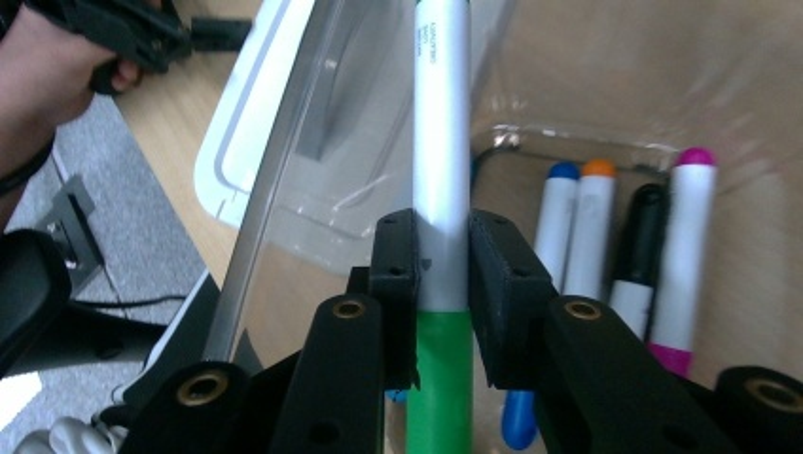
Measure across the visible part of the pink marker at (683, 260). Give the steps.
True span ~ 1.7 cm
Edge pixels: (662, 258), (703, 263)
Span in pixels = sqrt((703 - 662)**2 + (263 - 258)**2) = 41 px
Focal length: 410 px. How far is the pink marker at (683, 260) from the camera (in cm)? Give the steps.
Distance = focal length * true span / span in pixels = 410 * 1.7 / 41 = 17.0 cm
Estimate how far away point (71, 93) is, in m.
0.30
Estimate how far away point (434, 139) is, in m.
0.10
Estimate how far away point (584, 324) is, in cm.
6.5
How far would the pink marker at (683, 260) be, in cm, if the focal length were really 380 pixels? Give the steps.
Distance = focal length * true span / span in pixels = 380 * 1.7 / 41 = 15.8 cm
